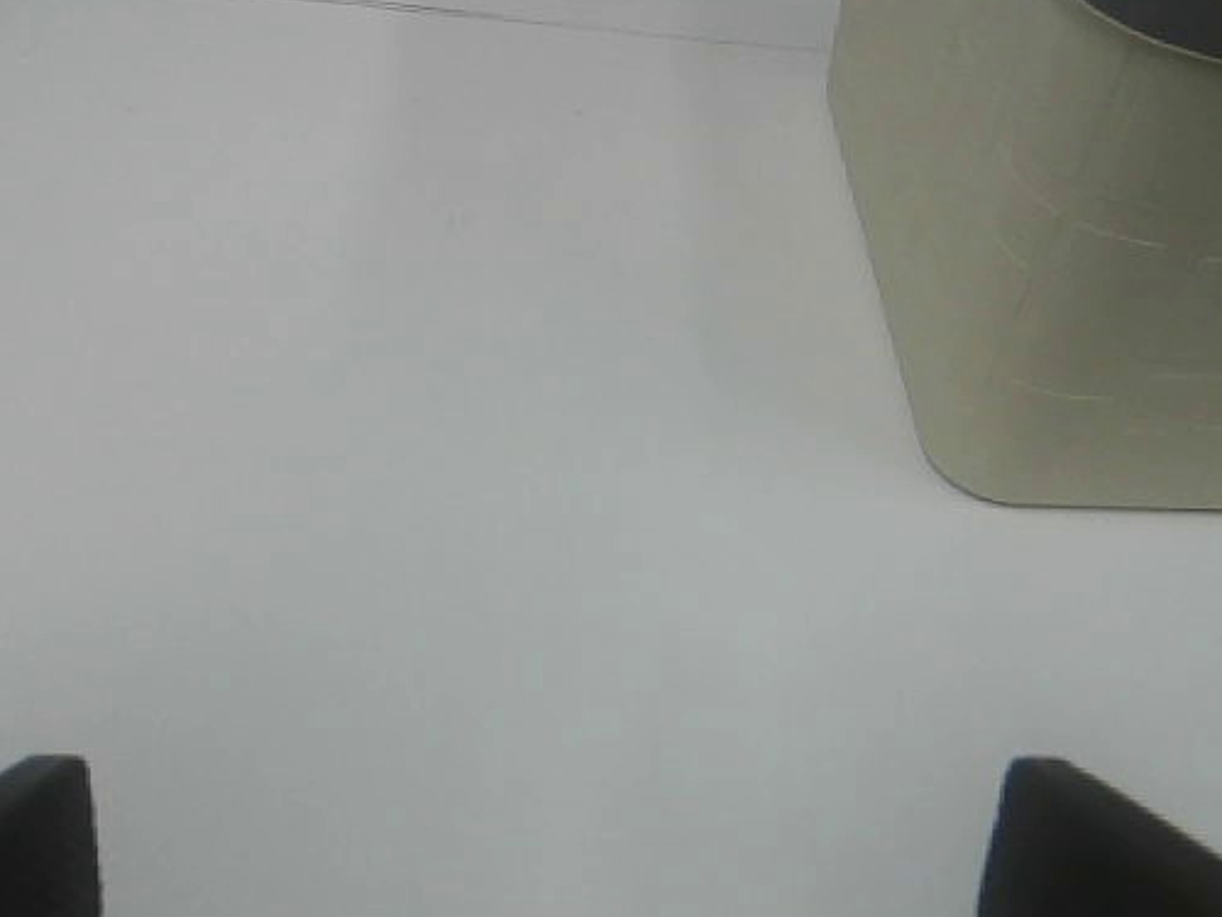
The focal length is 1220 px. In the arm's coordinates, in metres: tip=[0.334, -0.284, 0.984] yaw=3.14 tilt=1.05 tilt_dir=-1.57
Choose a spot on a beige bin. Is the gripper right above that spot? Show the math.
Beige bin: pixel (1091, 255)
Spot straight below the gripper: below the picture
Gap right in the picture ≈ 0.171 m
Gap up in the picture ≈ 0.249 m
Picture right, in the arm's axes = (cos(yaw), sin(yaw)) = (cos(3.14), sin(3.14)) = (-1.000, 0.002)
Picture up, in the arm's axes = (-sin(yaw), cos(yaw)) = (-0.002, -1.000)
Move = gap right × picture right + gap up × picture up = 0.171 × (-1.000, 0.002) + 0.249 × (-0.002, -1.000) = (-0.171, -0.249) m
New position = tip + move = (0.334, -0.284) + (-0.171, -0.249) = (0.163, -0.533) m
Length of the move = √((-0.171)² + (-0.249)²) = 0.302 m
Lined up (within 0.02 m)? 0.302 ≥ 0.02, so no
